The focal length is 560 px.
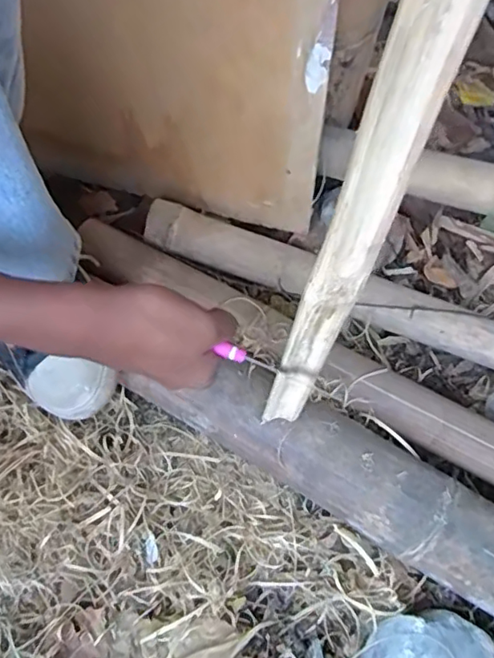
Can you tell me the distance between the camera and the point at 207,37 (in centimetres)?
46.0

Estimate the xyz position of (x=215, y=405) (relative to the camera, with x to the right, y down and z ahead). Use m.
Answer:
(-0.028, 0.067, 0.489)

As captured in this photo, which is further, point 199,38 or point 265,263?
point 265,263

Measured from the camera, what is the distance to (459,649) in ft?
1.46

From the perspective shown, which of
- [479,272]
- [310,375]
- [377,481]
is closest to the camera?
[310,375]

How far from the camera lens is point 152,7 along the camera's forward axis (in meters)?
0.46

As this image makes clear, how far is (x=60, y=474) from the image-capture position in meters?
0.50

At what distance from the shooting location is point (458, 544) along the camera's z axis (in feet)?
1.45

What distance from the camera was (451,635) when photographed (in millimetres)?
446

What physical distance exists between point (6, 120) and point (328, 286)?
18.1 cm

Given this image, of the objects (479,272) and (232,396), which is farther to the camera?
(479,272)

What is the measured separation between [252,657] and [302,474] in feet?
0.55

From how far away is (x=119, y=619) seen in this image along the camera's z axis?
0.47m

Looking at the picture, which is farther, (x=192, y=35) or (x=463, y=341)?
(x=463, y=341)

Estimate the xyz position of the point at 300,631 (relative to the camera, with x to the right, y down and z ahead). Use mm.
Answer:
(47, 265, 484)

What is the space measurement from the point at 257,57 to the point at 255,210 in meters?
0.16

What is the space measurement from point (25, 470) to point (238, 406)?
0.20 meters

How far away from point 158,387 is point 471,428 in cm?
28.7

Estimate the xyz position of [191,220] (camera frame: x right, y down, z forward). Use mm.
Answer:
(-57, -109, 575)

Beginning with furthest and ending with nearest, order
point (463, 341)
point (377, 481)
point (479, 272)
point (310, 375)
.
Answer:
point (479, 272) → point (463, 341) → point (377, 481) → point (310, 375)

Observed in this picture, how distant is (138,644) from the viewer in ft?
1.51

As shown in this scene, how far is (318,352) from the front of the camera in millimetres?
374

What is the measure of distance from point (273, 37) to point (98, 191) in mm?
273
